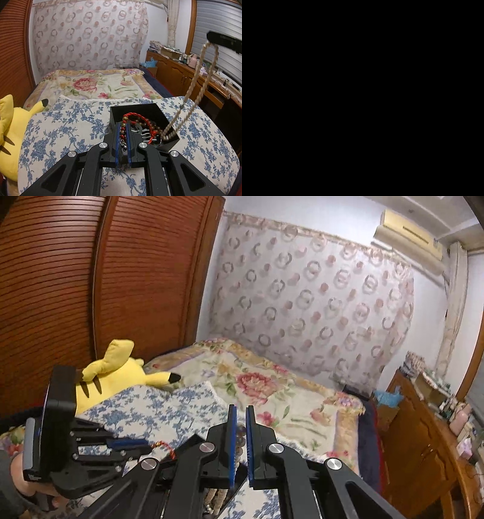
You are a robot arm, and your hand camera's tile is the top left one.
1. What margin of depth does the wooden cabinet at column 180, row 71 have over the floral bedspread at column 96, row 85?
339 mm.
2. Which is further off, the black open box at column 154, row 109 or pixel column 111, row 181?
The black open box at column 154, row 109.
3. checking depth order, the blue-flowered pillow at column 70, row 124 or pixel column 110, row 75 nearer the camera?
The blue-flowered pillow at column 70, row 124.
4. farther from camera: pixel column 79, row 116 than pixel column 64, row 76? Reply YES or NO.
NO.
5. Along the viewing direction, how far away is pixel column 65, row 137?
212 mm.
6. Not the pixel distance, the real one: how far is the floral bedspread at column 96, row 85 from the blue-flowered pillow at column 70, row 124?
775 mm.
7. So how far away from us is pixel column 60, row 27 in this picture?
1236 mm.
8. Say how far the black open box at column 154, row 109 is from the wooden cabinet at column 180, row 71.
1421 mm.
